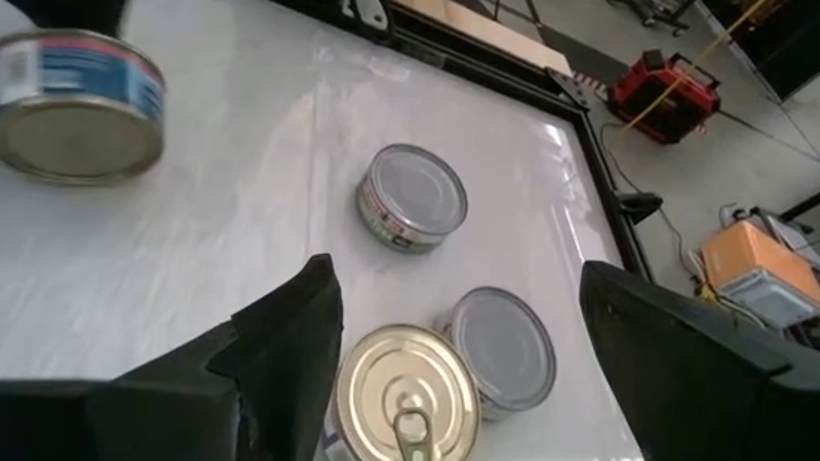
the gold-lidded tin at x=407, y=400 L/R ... left
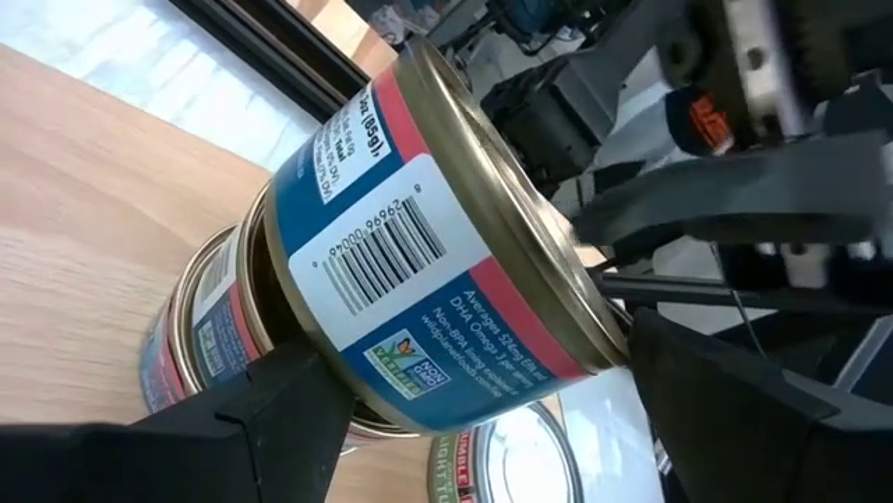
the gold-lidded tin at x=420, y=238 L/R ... left
